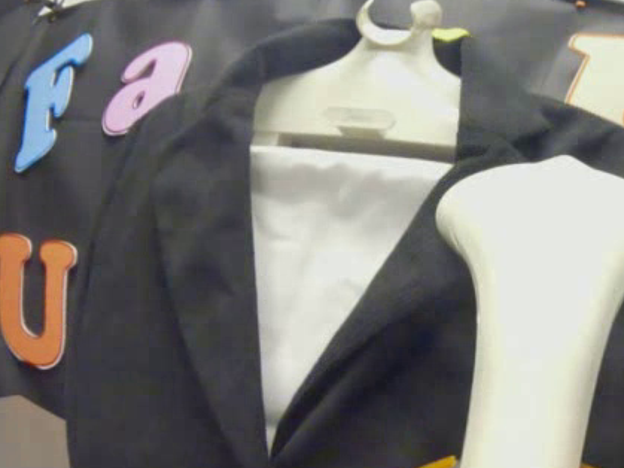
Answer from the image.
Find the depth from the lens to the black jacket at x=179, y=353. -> 246mm
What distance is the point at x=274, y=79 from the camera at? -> 323mm
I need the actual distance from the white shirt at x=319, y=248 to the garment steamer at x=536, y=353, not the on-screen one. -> 159mm
